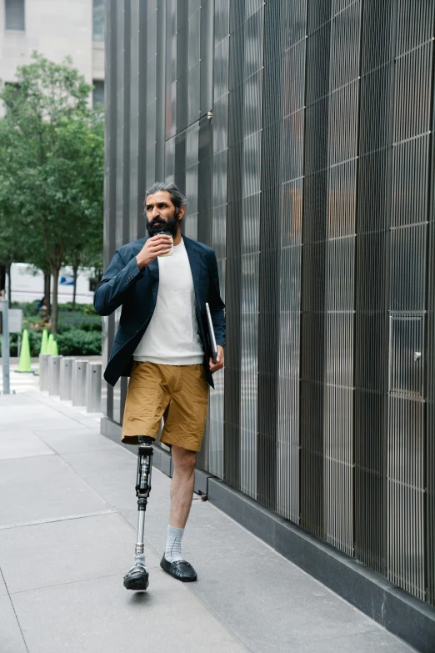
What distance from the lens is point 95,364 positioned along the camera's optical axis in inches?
501

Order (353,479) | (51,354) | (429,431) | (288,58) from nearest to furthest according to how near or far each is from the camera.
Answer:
(429,431)
(353,479)
(288,58)
(51,354)

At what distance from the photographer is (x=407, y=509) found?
351 centimetres

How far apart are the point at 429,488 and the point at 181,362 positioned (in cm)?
151

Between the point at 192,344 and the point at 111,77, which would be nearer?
the point at 192,344

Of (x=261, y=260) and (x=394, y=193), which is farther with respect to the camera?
(x=261, y=260)

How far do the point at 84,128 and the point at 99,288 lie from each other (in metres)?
21.9

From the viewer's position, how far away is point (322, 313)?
436 cm

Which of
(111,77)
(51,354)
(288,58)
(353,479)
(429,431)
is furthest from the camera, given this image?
(51,354)

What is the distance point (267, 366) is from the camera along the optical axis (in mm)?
5145

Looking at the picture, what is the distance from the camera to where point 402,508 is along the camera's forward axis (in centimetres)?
355

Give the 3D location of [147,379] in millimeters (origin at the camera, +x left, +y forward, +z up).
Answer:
(373, 4199, -286)

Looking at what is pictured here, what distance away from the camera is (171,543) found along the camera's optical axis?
14.2 feet

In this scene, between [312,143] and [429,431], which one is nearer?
[429,431]

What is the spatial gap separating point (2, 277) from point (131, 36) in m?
36.4

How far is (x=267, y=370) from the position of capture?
16.8 feet

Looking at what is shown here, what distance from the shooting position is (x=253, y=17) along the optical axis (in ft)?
17.6

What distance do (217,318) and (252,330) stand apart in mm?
973

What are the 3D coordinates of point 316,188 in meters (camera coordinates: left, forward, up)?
(-0.56, 4.47, 0.79)

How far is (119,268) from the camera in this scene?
421cm

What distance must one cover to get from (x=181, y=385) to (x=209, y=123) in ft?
9.18

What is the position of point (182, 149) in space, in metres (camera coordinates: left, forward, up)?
(0.31, 6.99, 1.58)

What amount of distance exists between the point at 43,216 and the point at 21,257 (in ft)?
20.0
